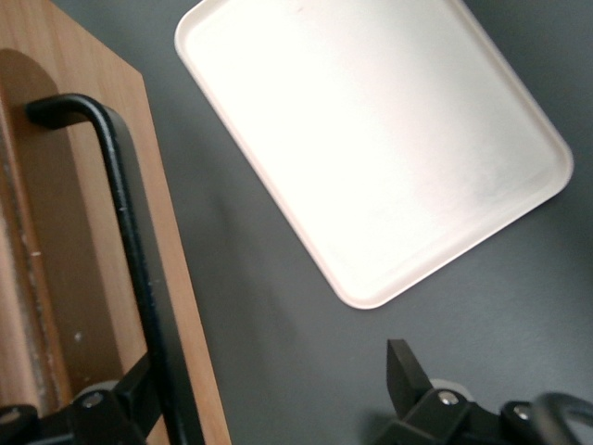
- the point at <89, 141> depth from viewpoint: 18 cm
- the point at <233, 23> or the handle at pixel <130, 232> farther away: the point at <233, 23>
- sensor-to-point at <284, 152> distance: 39 cm
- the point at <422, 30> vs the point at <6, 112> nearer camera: the point at <6, 112>
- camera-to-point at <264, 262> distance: 40 cm
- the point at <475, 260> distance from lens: 37 cm
